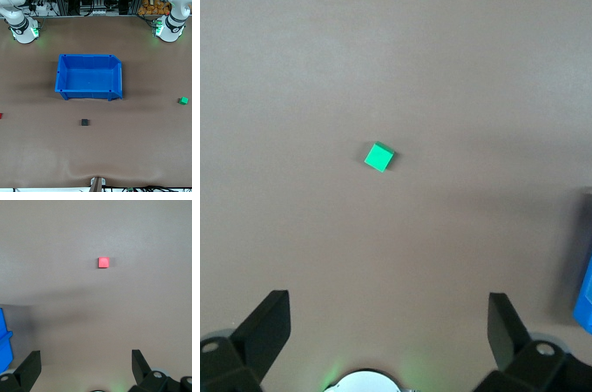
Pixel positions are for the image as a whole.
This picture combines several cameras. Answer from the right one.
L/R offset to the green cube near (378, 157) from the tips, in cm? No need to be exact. That's 4 cm left.
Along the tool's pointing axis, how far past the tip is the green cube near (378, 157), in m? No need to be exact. The green cube near (378, 157): 0.40 m.
